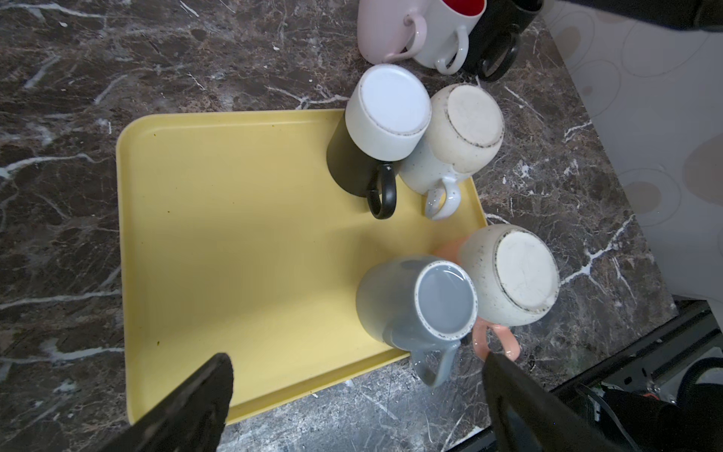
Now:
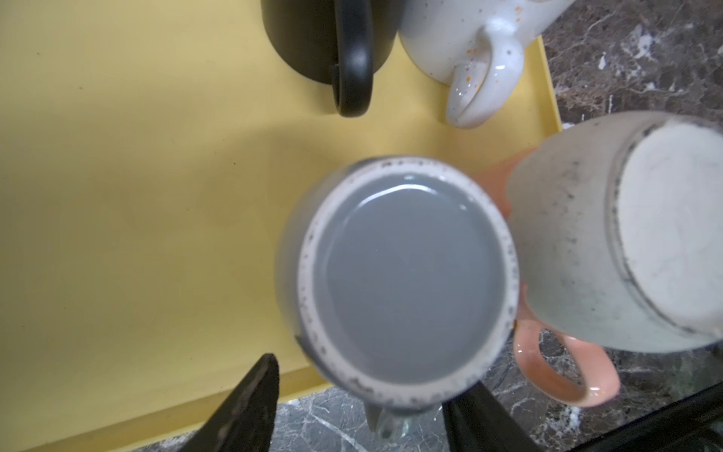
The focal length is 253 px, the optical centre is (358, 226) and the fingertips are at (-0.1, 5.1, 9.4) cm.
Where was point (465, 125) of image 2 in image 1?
[436, 219]
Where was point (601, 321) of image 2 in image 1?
[498, 310]
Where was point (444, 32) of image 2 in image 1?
[423, 177]
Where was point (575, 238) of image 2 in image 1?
[484, 276]
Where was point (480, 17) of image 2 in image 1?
[439, 175]
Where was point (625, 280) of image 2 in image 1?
[502, 291]
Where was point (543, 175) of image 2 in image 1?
[471, 250]
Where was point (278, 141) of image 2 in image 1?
[351, 234]
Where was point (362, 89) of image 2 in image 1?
[391, 209]
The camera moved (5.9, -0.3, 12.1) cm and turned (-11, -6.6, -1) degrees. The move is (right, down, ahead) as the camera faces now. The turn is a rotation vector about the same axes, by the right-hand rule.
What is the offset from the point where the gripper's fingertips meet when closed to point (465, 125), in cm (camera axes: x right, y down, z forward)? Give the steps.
In image 1: (436, 219)
Lens distortion: small, but non-square pixels can throw off triangulation
Depth ≈ 15.2 cm
Right of the camera ≈ 6.4 cm
Down from the camera ≈ -5.7 cm
Offset = (right, down, depth) − fingertips = (6.4, -5.7, 15.2) − (-0.1, 5.1, 9.4) = (6.5, -10.8, 5.8) cm
Between the fingers? no
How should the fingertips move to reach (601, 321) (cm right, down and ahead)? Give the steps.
In image 1: (498, 310)
Lens distortion: small
With the camera's turn undone = (498, 310) rotated by (11, 6.6, 1) degrees = (530, 265)
Shift in x = 530 − 601 = -71 px
Pixels from centre = 530 − 358 = 172 px
Depth = (focal length × move right − pixels from centre × move ahead) / shift = (253 × 5.9 − 172 × 12.1) / (-71) = (1492.7 − 2081.2) / (-71) = -588.5 / (-71) = 8.3 cm
Right of the camera ≈ 8.0 cm
Down from the camera ≈ 2.9 cm
Offset = (right, down, depth) − fingertips = (8.0, 2.9, 8.3) − (-0.1, 5.1, 9.4) = (8.1, -2.2, -1.1) cm
Between the fingers? no
